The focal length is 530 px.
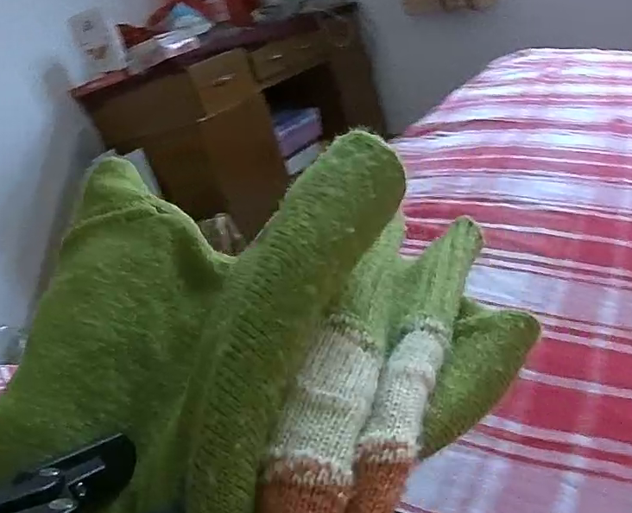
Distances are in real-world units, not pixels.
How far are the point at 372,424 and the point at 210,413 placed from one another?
0.087 feet

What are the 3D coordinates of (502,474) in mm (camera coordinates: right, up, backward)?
(88, -97, -220)

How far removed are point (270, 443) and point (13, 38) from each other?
1965mm

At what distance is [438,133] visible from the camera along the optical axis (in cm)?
72.3

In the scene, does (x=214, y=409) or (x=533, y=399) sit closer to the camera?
(x=214, y=409)

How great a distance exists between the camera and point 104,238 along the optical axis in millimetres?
209

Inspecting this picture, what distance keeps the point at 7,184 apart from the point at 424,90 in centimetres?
174.1

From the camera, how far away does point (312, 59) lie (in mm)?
2005

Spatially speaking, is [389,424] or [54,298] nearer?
[389,424]

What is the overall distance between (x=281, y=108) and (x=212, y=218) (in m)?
0.616

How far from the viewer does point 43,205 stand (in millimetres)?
1687

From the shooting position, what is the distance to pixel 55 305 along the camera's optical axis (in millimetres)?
188

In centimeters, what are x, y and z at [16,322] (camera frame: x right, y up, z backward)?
(-101.9, -20.1, -160.9)

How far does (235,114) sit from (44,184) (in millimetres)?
711

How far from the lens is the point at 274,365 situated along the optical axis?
0.082 metres

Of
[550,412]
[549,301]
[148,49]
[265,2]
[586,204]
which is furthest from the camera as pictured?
[265,2]

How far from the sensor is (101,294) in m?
0.189

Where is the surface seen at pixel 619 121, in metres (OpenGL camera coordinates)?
(0.418, 0.199, -0.635)

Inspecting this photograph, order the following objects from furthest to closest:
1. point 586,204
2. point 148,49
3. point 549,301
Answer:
point 148,49
point 586,204
point 549,301

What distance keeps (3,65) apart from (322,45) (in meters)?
1.211

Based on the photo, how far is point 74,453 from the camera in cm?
14.7

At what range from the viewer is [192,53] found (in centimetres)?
152.0

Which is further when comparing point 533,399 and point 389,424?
point 533,399
